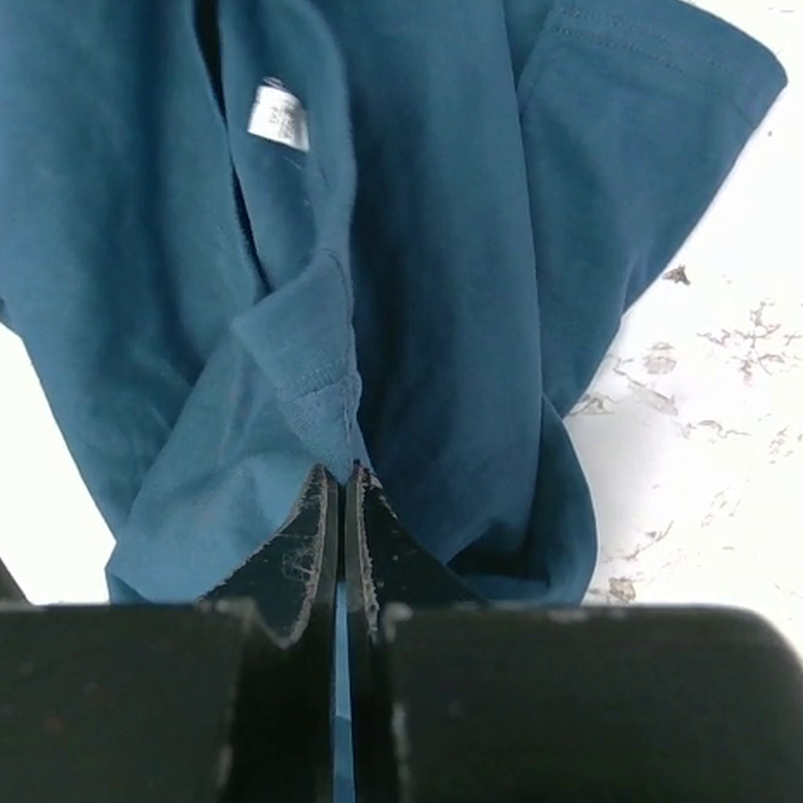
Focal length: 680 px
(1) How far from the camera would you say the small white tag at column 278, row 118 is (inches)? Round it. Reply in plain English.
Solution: Seen from the camera, the small white tag at column 278, row 118 lies at a depth of 8 inches.
